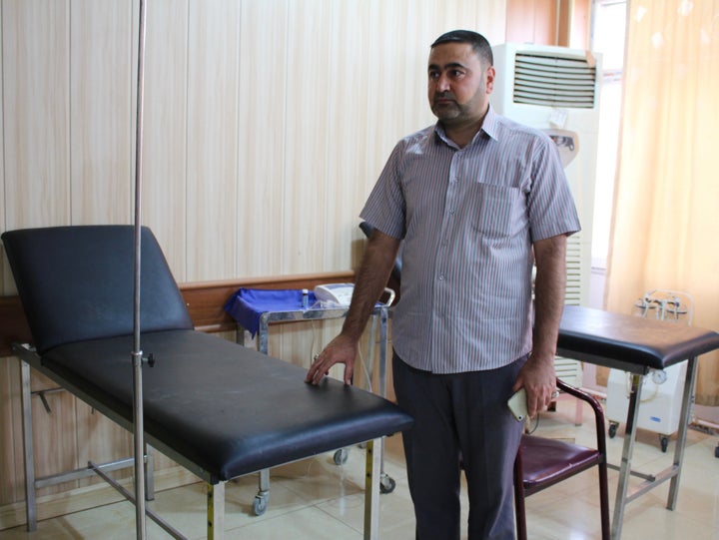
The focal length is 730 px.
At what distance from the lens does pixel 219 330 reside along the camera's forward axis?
286cm

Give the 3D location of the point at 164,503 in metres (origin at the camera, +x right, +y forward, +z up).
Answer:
(-0.71, 2.65, -0.85)

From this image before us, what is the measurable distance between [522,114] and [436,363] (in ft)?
6.46

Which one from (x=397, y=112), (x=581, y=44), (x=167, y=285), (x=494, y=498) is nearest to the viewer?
(x=494, y=498)

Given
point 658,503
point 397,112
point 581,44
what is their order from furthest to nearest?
point 581,44 > point 397,112 > point 658,503

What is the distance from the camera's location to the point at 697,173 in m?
3.52

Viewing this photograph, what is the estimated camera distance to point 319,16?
3020 mm

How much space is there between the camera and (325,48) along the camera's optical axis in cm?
306

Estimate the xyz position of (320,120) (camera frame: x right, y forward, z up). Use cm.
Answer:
(-17, 309, 63)

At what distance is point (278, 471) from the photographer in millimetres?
2963

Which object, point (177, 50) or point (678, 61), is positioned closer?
point (177, 50)

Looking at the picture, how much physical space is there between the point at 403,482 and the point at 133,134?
1.68 metres

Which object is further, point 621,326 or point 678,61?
point 678,61

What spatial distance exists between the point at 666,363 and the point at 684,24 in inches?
79.1

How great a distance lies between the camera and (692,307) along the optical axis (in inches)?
140

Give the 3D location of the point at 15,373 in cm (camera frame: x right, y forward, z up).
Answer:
(-114, 241, -34)

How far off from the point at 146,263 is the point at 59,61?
72 cm

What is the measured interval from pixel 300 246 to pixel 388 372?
84 centimetres

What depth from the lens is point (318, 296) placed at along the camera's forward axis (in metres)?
2.85

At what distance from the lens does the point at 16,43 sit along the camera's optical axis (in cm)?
228

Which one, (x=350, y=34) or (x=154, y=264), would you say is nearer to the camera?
(x=154, y=264)

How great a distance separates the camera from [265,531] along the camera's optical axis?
2.46 m

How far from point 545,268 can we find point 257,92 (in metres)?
1.56
